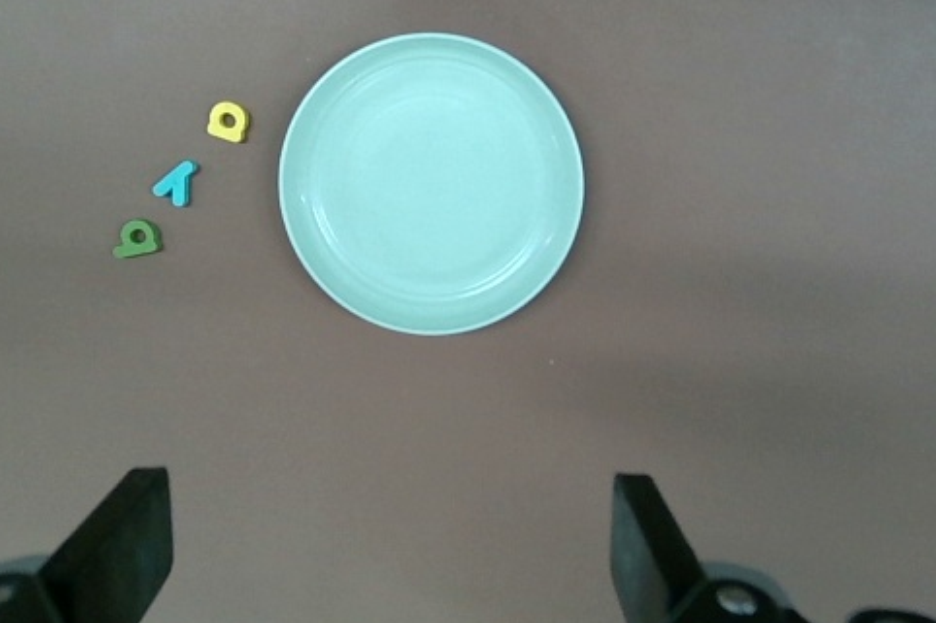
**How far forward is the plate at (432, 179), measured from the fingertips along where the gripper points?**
Around 35.2 cm to go.

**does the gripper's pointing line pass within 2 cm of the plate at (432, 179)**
No

